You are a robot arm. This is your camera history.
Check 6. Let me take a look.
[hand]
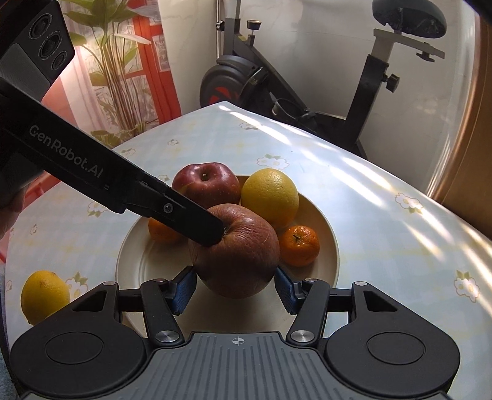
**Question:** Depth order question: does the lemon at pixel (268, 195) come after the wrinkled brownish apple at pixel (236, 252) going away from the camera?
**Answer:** yes

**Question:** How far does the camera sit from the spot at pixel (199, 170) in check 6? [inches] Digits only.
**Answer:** 8.5

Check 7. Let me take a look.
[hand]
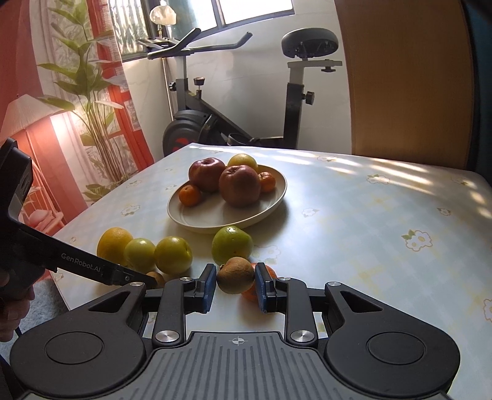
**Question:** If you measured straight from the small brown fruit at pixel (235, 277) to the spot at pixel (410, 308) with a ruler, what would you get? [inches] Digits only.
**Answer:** 7.0

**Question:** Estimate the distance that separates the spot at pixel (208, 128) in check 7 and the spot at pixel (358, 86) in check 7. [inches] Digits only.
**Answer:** 30.0

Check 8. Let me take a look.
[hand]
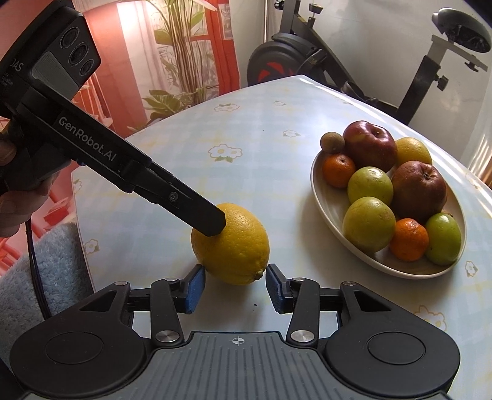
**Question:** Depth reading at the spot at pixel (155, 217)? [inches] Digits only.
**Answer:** 9.3

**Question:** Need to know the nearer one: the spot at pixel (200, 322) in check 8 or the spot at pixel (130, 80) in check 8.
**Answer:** spot at pixel (200, 322) in check 8

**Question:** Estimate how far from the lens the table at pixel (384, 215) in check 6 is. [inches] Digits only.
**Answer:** 9.1

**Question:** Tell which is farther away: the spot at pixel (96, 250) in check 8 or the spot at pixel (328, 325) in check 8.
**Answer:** spot at pixel (96, 250) in check 8

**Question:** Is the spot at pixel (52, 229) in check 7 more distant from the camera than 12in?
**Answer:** yes

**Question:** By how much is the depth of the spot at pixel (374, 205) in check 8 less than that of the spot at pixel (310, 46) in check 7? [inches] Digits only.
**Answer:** 17.0

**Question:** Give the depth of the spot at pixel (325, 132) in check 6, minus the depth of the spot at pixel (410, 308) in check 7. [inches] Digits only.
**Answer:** 20.7

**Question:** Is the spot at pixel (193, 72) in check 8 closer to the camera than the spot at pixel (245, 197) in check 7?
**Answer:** no

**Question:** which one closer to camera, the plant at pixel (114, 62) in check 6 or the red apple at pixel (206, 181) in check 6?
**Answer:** red apple

